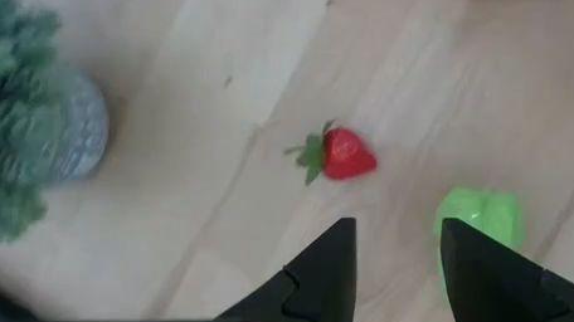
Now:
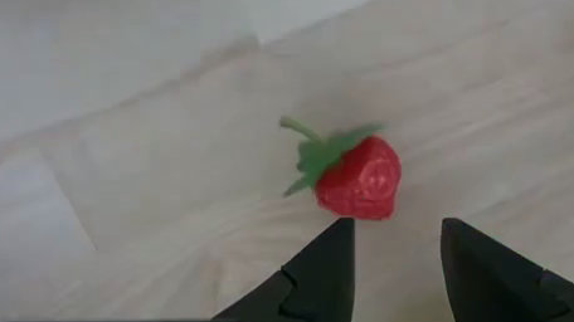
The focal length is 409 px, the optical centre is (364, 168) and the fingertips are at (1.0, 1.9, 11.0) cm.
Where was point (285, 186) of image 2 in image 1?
[303, 180]
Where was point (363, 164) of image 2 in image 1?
[331, 145]
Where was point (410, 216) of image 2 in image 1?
[390, 159]
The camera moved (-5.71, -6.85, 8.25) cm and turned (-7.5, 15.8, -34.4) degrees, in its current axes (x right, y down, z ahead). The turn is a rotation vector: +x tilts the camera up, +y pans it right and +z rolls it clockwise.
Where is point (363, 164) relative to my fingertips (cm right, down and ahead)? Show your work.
In image 1: (331, 145)
Lens distortion: small
Corrected for the turn = (331, 145) rotated by (7.5, -15.8, 34.4) degrees = (254, 40)
Shift in y = 40 - 164 = -124 px
Pixels from centre = 40 - 168 = -128 px
Depth = (focal length × move down - pixels from centre × move ahead) / shift = (409 × (-6.85) - (-128) × 8.25) / (-124) = (-2801.65 - (-1056)) / (-124) = -1745.65 / (-124) = 14.1 cm
Right of the camera = (x - centre x) × depth / focal length = (363 - 364) × 14.1 / 409 = 0.0 cm
Down from the camera = (y - centre y) × depth / focal length = (164 - 168) × 14.1 / 409 = -0.1 cm
From the fingertips = (right, down, depth) - fingertips = (0.0, -0.1, 14.1) - (1.0, 1.9, 11.0) = (-1.0, -2.0, 3.1) cm
If I closed now, would that point be between the fingertips? no
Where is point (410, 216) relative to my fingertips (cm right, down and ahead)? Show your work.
In image 1: (390, 159)
Lens distortion: small
Corrected for the turn = (390, 159) rotated by (7.5, -15.8, 34.4) degrees = (299, 90)
Shift in y = 90 - 216 = -126 px
Pixels from centre = 90 - 168 = -78 px
Depth = (focal length × move down - pixels from centre × move ahead) / shift = (409 × (-6.85) - (-78) × 8.25) / (-126) = (-2801.65 - (-643.5)) / (-126) = -2158.15 / (-126) = 17.1 cm
Right of the camera = (x - centre x) × depth / focal length = (410 - 364) × 17.1 / 409 = 1.9 cm
Down from the camera = (y - centre y) × depth / focal length = (216 - 168) × 17.1 / 409 = 2.0 cm
From the fingertips = (right, down, depth) - fingertips = (1.9, 2.0, 17.1) - (1.0, 1.9, 11.0) = (0.9, 0.1, 6.1) cm
If I closed now, would that point be between the fingertips? no
